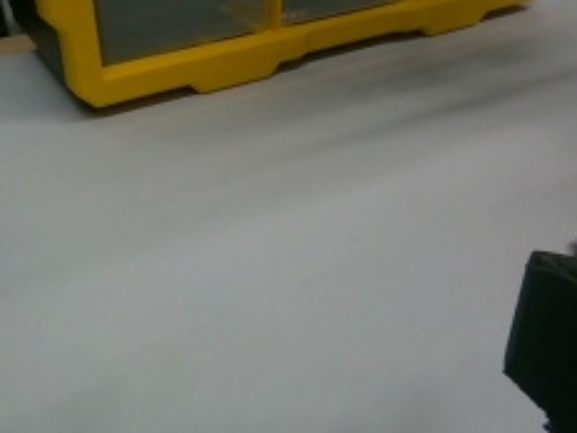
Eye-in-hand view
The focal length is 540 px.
Comparing how far the spot at pixel (x=426, y=362) and the spot at pixel (x=312, y=110) are from the camera, the farther is the spot at pixel (x=312, y=110).
In this photo, of the spot at pixel (x=53, y=272) and the spot at pixel (x=424, y=138), the one closer to the camera is the spot at pixel (x=53, y=272).
Of the pair the spot at pixel (x=483, y=140) and the spot at pixel (x=563, y=357), the one farther out is the spot at pixel (x=483, y=140).
The spot at pixel (x=289, y=332) is at a depth of 193 mm.
